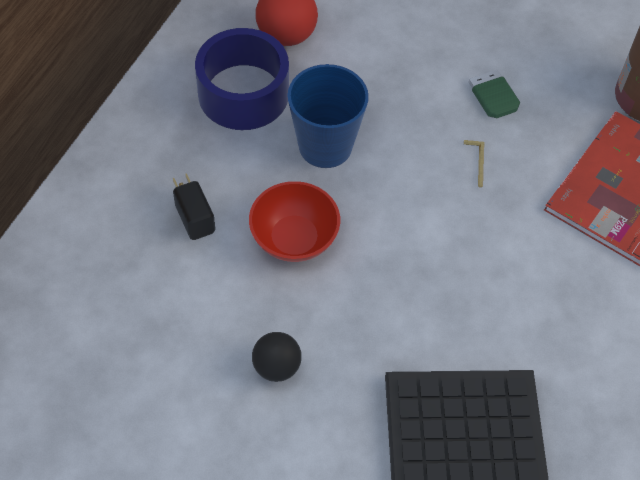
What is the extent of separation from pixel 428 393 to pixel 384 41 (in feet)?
1.354

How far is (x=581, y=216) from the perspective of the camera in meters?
1.049

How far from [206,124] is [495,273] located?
326mm

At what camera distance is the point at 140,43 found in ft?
4.999

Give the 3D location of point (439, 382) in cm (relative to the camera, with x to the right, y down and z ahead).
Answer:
(10.4, 12.4, 95.1)

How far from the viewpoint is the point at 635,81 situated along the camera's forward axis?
108.4cm

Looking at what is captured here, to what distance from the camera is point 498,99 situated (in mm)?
1120

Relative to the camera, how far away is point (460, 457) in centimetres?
91.3

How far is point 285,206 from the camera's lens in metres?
1.045

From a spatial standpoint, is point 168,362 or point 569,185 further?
point 569,185

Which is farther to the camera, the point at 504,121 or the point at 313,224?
the point at 504,121

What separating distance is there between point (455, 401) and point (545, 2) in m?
0.498

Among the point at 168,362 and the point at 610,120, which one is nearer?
the point at 168,362

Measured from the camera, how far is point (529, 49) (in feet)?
3.836

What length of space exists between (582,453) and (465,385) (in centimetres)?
11.4

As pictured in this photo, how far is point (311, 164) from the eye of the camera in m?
1.083

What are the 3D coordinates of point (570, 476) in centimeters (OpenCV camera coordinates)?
(21.1, 19.9, 92.5)
